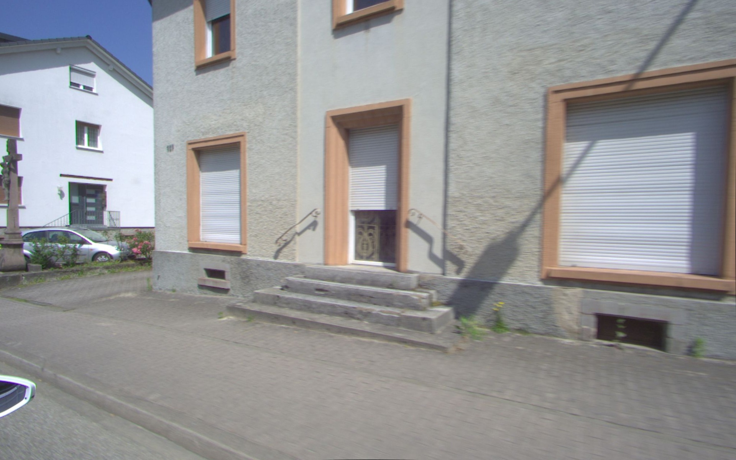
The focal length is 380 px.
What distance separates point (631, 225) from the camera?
4355mm

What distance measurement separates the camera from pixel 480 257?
5015 millimetres

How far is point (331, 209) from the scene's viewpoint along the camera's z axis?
248 inches

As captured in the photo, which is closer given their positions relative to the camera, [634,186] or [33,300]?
[634,186]

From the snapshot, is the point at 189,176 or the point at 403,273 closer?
the point at 403,273

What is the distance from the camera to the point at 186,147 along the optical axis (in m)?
8.21

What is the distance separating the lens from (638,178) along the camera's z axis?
4305mm

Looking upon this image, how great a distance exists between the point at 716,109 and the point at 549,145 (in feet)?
5.23

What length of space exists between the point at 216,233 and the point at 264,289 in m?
2.60

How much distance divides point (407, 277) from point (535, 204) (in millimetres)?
1911

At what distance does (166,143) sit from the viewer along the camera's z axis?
8559mm

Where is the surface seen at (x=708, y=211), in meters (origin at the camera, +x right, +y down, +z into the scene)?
(3.62, -0.26, 4.01)

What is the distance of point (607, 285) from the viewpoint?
428 centimetres

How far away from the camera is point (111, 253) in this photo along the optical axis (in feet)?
44.6

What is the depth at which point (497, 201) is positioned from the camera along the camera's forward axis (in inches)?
192

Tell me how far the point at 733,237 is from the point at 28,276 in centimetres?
1457

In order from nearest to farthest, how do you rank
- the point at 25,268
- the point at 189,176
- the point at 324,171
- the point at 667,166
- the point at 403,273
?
1. the point at 667,166
2. the point at 403,273
3. the point at 324,171
4. the point at 189,176
5. the point at 25,268

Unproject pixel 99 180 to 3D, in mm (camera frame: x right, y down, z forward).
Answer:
(-14176, -2844, 19826)

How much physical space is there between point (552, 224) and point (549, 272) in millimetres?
562

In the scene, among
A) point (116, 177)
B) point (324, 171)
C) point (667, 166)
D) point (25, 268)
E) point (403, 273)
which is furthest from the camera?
point (116, 177)

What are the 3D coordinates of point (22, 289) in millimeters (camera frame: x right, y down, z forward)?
(-9014, 1309, 9798)

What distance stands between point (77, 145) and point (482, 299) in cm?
2196

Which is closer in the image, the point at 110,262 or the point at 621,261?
the point at 621,261
